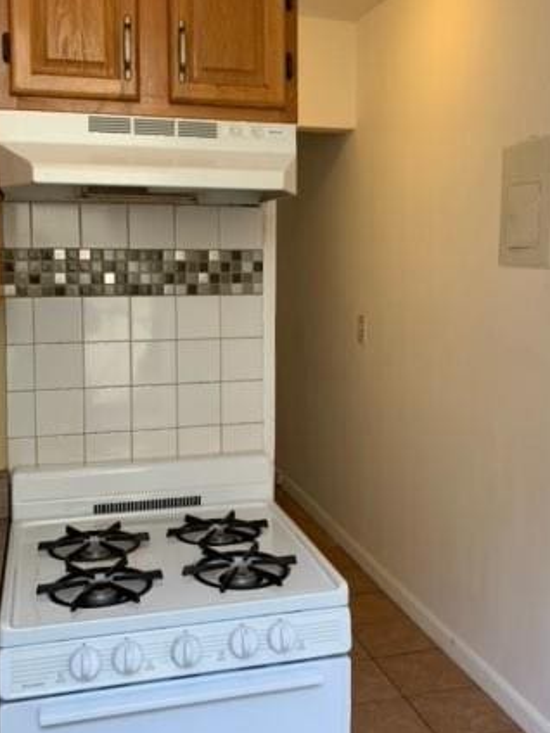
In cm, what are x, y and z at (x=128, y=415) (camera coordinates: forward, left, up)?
(224, 38, -13)

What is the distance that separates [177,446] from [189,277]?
451 millimetres

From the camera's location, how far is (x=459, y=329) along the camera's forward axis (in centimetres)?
314

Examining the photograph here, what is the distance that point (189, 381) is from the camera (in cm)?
227

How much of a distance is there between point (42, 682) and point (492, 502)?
5.99ft

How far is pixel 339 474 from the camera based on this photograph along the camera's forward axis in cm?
454

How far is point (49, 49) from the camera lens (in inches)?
70.4

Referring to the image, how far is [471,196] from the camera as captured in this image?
3019mm

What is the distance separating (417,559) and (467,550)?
1.59ft

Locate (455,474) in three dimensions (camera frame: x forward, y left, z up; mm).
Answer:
(3210, -684, -408)

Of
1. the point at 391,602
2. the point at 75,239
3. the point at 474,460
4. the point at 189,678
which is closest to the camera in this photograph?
the point at 189,678

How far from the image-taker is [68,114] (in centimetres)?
181

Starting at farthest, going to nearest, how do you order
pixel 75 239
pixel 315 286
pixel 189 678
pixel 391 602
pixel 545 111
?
pixel 315 286
pixel 391 602
pixel 545 111
pixel 75 239
pixel 189 678

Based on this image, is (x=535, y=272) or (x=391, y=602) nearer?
(x=535, y=272)

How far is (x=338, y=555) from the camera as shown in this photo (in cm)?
439

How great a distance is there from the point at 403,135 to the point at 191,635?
2.58 meters

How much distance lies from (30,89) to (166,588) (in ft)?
3.48

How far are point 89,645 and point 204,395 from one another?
0.87 meters

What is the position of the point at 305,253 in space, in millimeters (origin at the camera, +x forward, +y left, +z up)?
(4940, -178, 663)

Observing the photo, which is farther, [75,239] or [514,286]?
[514,286]

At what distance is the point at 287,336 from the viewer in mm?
5347

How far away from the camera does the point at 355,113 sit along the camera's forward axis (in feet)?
13.5

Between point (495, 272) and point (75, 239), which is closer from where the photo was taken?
point (75, 239)
